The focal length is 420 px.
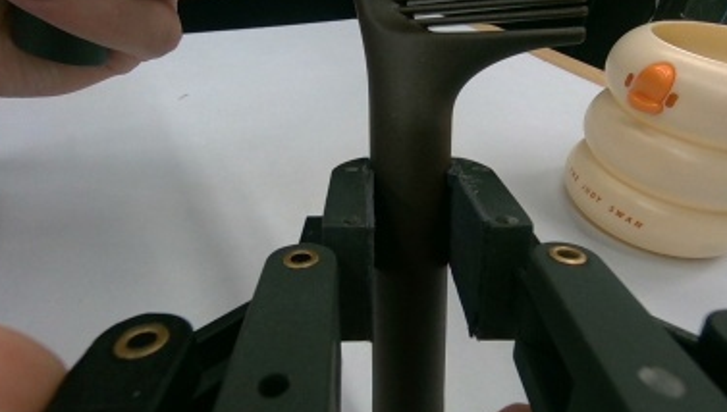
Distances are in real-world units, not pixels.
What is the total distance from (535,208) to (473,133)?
0.091m

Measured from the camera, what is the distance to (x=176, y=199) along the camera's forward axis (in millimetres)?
238

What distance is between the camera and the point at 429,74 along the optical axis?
0.282ft

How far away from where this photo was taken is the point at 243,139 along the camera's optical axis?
29.1 centimetres

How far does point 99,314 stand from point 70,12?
117 millimetres

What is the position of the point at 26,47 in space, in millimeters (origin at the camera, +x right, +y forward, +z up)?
(-111, 141, 52)

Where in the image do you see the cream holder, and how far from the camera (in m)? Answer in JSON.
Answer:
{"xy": [683, 154], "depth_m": 0.184}

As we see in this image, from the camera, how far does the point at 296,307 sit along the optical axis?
61 mm

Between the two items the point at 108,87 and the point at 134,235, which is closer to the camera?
the point at 134,235

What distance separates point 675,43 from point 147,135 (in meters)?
0.328

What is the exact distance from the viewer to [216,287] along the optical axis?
0.627ft

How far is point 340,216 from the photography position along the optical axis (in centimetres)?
7.9

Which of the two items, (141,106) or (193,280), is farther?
(141,106)

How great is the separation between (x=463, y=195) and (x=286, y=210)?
162 mm

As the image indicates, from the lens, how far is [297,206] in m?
0.237

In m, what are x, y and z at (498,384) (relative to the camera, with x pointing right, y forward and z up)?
(0.052, 0.160, -0.069)

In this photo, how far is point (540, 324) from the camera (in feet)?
0.223
